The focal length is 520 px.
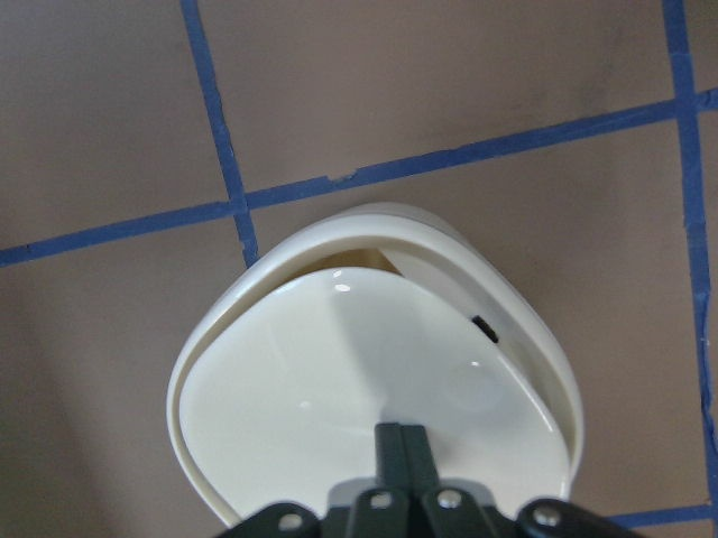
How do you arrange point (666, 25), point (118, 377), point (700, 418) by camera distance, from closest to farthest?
point (666, 25) < point (700, 418) < point (118, 377)

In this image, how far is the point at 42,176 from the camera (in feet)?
0.997

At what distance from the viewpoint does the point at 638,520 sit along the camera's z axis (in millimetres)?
314

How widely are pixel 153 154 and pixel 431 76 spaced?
161 mm

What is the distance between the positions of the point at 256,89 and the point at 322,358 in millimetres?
178

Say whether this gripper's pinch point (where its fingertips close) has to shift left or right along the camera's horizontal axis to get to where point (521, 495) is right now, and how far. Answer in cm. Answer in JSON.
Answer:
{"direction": "right", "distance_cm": 4.1}

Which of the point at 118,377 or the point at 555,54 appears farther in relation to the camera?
the point at 118,377

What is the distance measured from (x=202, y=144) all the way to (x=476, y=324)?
19.9 cm

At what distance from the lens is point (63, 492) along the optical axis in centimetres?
35.2

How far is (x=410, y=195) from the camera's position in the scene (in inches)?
11.26

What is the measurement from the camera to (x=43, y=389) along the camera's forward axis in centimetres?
33.6

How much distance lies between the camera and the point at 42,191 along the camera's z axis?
0.306 metres

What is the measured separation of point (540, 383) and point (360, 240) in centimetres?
7.6

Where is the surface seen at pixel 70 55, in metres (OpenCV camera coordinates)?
(-0.164, -0.117, 0.286)

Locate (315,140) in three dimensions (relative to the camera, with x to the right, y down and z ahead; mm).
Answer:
(-27, -69, 285)

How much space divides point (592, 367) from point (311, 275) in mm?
211

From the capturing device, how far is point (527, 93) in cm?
26.9

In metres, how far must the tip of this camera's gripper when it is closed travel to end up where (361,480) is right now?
0.025

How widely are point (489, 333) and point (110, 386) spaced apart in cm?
26.7

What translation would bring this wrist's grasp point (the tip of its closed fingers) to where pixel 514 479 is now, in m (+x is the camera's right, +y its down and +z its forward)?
(0.038, 0.010, 0.010)

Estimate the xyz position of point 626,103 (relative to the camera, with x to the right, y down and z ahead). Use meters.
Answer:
(0.134, -0.083, 0.265)

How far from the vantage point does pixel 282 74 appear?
279mm

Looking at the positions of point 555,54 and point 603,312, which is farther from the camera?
point 603,312

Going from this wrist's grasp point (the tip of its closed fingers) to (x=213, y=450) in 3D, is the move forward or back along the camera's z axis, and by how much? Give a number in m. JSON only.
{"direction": "forward", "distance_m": 0.021}

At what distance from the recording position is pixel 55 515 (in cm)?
35.7

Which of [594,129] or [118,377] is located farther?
[118,377]

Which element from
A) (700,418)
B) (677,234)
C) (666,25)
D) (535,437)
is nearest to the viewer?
(535,437)
